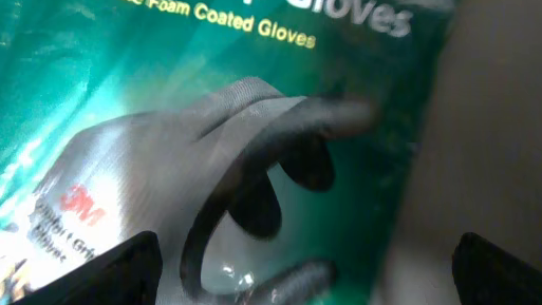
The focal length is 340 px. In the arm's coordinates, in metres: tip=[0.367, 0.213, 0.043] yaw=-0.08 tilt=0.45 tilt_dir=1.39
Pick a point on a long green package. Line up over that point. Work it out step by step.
Long green package: at (119, 27)
Spot straight below the gripper: (298, 228)
Offset right in the picture ≈ -0.057 m
Offset up in the picture ≈ 0.066 m
Picture right, in the arm's axes = (cos(yaw), sin(yaw)) = (cos(-0.08), sin(-0.08)) = (0.997, -0.080)
Picture up, in the arm's axes = (-sin(yaw), cos(yaw)) = (0.080, 0.997)
Move = offset right · picture right + offset up · picture up = -0.057 · (0.997, -0.080) + 0.066 · (0.080, 0.997) = (-0.052, 0.070) m
Goal = tip + move = (0.367, 0.213) + (-0.052, 0.070) = (0.315, 0.283) m
Length of the move = √((-0.052)² + 0.070²) = 0.087 m
Already lined up (within 0.02 m)? 0.087 ≥ 0.02, so no
